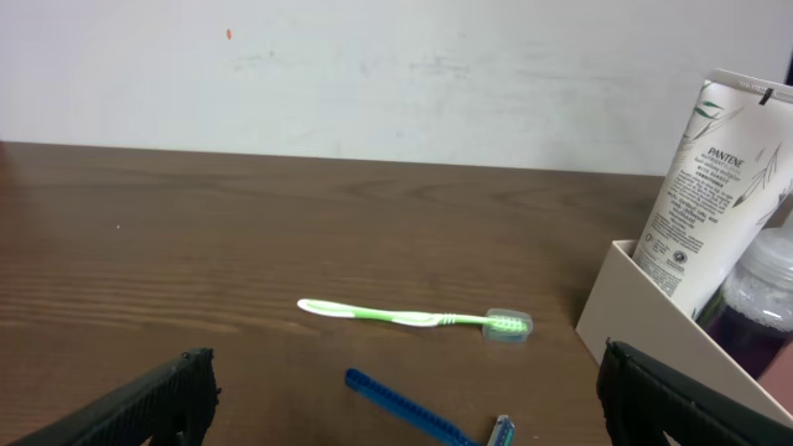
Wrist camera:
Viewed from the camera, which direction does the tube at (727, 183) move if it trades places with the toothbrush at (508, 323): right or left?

Left.

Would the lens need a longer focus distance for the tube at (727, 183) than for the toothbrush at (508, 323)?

No.

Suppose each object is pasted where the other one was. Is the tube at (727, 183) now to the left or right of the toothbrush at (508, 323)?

Left.

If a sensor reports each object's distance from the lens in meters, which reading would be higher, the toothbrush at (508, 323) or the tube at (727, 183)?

The toothbrush.

